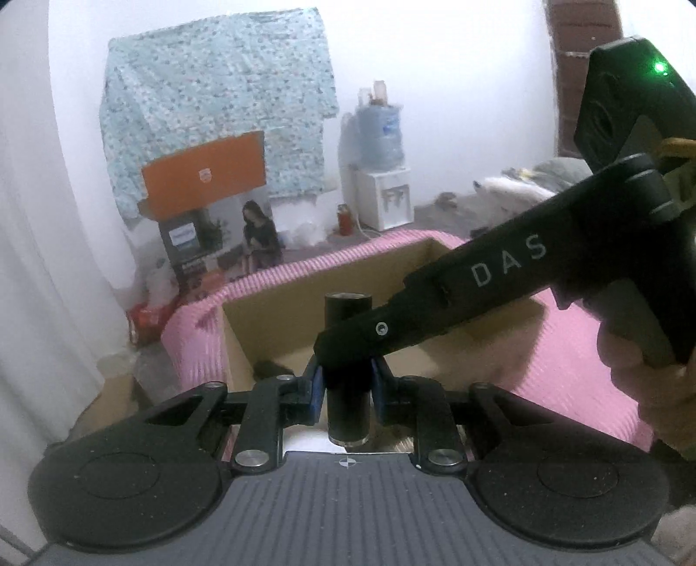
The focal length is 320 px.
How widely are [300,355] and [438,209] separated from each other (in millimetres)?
1891

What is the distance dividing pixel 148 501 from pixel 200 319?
20.04 inches

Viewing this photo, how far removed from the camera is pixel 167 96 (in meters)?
1.281

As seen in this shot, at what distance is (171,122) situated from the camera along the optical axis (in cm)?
135.6

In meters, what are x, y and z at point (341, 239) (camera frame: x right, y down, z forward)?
(-0.046, -0.264, 1.857)

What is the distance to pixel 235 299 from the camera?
371 millimetres

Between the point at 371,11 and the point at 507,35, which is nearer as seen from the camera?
the point at 371,11

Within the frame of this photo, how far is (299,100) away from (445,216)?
112.3 centimetres

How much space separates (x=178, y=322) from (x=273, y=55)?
157.4cm

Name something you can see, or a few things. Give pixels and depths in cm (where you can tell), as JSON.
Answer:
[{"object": "pink ribbed mat", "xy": [579, 362], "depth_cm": 33.7}, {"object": "orange-topped printed carton", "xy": [209, 213], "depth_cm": 106.3}, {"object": "water dispenser", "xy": [383, 174]}, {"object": "open cardboard box", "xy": [279, 314], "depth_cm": 40.2}, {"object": "black cylinder", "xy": [348, 392], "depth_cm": 13.1}, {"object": "red bottle", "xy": [346, 220], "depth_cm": 186.8}]

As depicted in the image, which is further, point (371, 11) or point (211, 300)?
point (371, 11)

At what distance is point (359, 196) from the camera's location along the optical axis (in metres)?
1.921

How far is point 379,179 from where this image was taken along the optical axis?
68.59 inches

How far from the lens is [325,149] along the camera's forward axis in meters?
1.773

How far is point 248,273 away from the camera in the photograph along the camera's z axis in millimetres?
1240

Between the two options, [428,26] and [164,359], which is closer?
[164,359]

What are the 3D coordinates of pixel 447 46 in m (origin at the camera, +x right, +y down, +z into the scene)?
(0.656, -1.595, 1.680)

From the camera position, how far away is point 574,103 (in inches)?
82.13
